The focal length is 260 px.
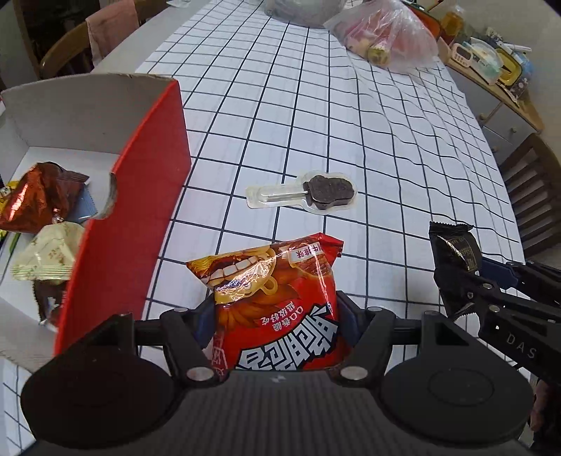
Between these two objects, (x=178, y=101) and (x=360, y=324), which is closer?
(x=360, y=324)

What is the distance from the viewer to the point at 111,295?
0.449 ft

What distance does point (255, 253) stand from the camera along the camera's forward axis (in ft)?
0.453

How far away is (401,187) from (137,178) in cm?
28.3

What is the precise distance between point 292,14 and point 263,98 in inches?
13.34

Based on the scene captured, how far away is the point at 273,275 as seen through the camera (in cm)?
13.1

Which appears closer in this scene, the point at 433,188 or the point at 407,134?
the point at 433,188

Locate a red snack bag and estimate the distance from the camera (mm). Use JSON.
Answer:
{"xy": [277, 302], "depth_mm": 128}

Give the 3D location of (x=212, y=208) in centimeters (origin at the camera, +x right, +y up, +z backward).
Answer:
(-6.1, 2.4, -24.2)

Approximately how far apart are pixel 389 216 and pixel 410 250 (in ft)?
0.146

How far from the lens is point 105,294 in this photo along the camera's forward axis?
0.423 ft

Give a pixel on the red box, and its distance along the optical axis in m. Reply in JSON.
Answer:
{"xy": [140, 196], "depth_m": 0.159}

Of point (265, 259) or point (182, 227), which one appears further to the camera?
point (182, 227)

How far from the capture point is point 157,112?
14.9cm

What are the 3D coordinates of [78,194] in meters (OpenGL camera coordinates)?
(-0.195, 0.038, -0.200)

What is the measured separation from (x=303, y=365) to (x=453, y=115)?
0.547 m

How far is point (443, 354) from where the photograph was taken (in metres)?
0.060

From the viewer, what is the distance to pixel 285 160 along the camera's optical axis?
0.279 meters

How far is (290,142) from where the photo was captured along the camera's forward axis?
291mm
